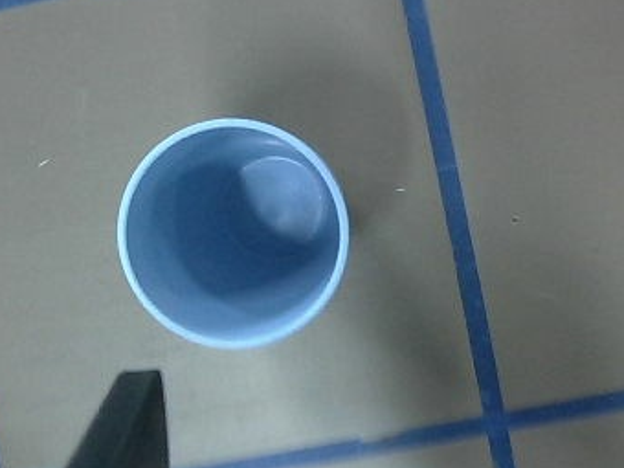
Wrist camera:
What distance is the spot at 136,76 from the camera at? Tell me briefly.
38.7 centimetres.
Let me know the depth of the spot at 278,171. Tell me briefly.
Maybe 38.7 centimetres.
Does the gap between the lens and the spot at 325,342 exceed 20 centimetres?
Yes.
Depth of the spot at 24,118 from the viewer? Tell me briefly.
39.5 centimetres or so.
How much is the distance from the spot at 138,380 to the spot at 325,342? Tell me briefly.
Around 26.0 centimetres.
